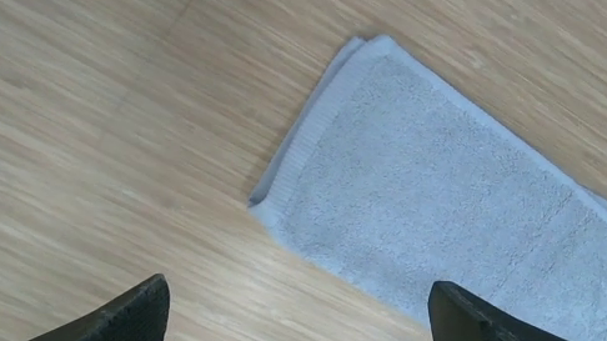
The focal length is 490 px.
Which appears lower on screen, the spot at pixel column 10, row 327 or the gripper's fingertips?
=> The spot at pixel column 10, row 327 is lower in the camera image.
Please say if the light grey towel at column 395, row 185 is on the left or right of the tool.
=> Right, judging by the image.
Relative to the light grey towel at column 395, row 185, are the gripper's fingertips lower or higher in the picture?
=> The gripper's fingertips are lower in the picture.
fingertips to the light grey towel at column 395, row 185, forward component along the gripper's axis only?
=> Estimated 12.5 centimetres.
